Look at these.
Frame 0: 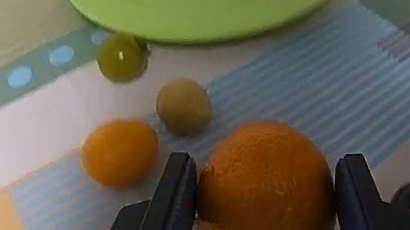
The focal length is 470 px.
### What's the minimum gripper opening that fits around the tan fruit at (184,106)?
Looks like 2.8 cm.

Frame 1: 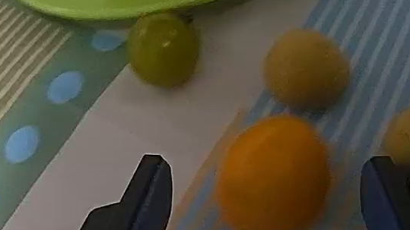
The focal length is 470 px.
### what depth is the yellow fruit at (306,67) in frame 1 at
15.0 cm.

